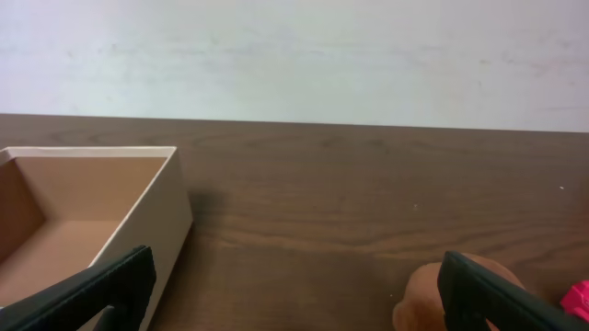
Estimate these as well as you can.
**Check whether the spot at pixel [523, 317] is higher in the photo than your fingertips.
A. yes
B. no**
B.

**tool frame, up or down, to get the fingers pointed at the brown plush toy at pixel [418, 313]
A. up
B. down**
B.

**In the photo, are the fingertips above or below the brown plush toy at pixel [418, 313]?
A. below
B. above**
B.

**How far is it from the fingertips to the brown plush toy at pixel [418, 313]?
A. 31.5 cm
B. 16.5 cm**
B.

